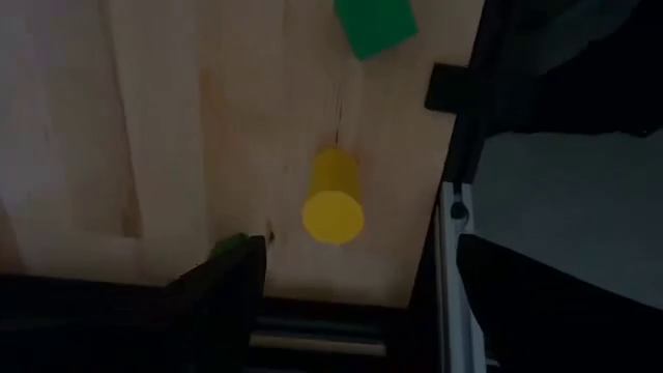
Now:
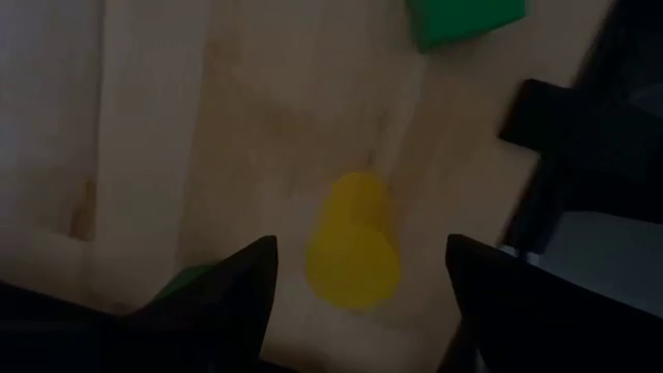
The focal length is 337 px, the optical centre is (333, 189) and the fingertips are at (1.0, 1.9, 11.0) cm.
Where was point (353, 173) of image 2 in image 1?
[326, 152]
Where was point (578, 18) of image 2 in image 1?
[464, 16]
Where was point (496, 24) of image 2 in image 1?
[402, 38]
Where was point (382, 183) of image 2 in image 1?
[348, 155]
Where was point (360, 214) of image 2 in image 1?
[333, 185]
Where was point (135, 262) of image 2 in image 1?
[177, 246]
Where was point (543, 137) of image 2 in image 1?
[455, 104]
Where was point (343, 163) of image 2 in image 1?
[317, 144]
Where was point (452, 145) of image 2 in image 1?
[393, 119]
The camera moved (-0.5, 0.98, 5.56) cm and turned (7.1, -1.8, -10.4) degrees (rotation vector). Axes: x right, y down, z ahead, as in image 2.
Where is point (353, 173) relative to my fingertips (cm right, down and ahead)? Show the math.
Same point in image 1: (326, 152)
Lens distortion: small
With the camera's turn undone = (326, 152) rotated by (-7.1, 1.8, 10.4) degrees = (340, 194)
Shift in y = 194 - 173 = 21 px
Pixels from centre = 194 - 189 = 5 px
Depth = (focal length * move down - pixels from centre * move ahead) / shift = (337 * 0.98 - 5 * 5.56) / 21 = (330.26 - 27.8) / 21 = 302.46 / 21 = 14.4 cm
Right of the camera = (x - centre x) * depth / focal length = (353 - 333) * 14.4 / 337 = 0.9 cm
Down from the camera = (y - centre y) * depth / focal length = (173 - 189) * 14.4 / 337 = -0.7 cm
Offset = (right, down, depth) - fingertips = (0.9, -0.7, 14.4) - (1.0, 1.9, 11.0) = (-0.1, -2.6, 3.4) cm
Between the fingers? no
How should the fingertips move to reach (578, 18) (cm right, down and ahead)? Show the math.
Same point in image 1: (464, 16)
Lens distortion: small
With the camera's turn undone = (464, 16) rotated by (-7.1, 1.8, 10.4) degrees = (494, 90)
Shift in x = 494 - 578 = -84 px
Pixels from centre = 494 - 333 = 161 px
Depth = (focal length * move right - pixels from centre * move ahead) / shift = (337 * (-0.5) - 161 * 5.56) / (-84) = (-168.5 - 895.16) / (-84) = -1063.66 / (-84) = 12.7 cm
Right of the camera: about 9.4 cm
Down from the camera: about -6.6 cm
Offset = (right, down, depth) - fingertips = (9.4, -6.6, 12.7) - (1.0, 1.9, 11.0) = (8.4, -8.5, 1.7) cm
Between the fingers? no
